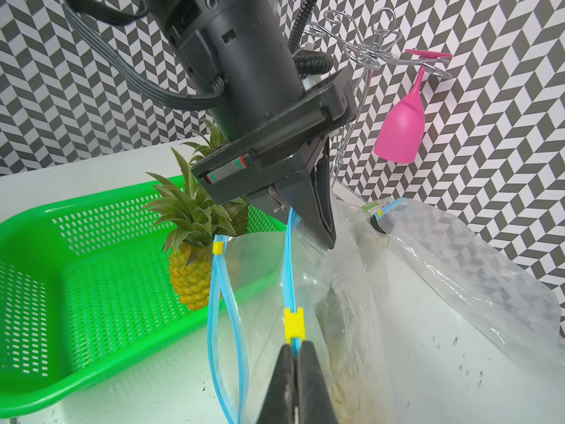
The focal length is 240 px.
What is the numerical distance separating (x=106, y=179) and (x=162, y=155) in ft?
0.491

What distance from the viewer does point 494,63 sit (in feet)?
1.332

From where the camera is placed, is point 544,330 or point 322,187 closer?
point 322,187

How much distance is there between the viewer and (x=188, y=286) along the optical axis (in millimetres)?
298

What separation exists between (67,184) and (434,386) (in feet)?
2.523

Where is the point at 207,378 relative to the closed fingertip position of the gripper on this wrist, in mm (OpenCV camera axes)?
(-102, 152, 211)

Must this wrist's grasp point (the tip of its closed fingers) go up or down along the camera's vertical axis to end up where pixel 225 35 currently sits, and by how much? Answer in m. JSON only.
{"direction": "up", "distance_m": 0.131}

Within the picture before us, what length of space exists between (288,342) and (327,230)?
9.8 centimetres

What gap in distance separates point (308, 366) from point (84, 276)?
441mm

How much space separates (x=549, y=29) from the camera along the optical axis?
355 mm

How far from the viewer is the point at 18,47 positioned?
44.6 centimetres

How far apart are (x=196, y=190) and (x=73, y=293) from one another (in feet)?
0.920

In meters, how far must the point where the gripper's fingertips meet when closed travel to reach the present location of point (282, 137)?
0.094

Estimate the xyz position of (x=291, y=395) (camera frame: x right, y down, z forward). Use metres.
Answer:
(0.002, 0.046, 0.063)

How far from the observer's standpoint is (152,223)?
1.418ft

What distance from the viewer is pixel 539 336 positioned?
40.2cm

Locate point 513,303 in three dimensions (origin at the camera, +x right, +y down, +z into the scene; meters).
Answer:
(0.415, 0.154, 0.429)

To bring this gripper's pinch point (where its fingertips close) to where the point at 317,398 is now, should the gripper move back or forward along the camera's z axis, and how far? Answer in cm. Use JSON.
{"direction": "back", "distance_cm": 3.0}

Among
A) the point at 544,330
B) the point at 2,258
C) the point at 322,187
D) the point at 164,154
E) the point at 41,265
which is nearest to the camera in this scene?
the point at 322,187

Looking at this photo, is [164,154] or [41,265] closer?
[41,265]

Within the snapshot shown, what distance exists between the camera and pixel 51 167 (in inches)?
20.70

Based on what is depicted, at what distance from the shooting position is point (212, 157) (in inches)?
5.26

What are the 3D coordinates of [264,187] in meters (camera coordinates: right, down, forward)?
(-0.010, -0.013, 0.139)

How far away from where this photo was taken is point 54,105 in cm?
51.8

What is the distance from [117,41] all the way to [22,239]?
17.53 inches

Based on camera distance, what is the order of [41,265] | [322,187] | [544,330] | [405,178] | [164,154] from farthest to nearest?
[164,154]
[405,178]
[544,330]
[41,265]
[322,187]

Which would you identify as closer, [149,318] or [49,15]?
[149,318]
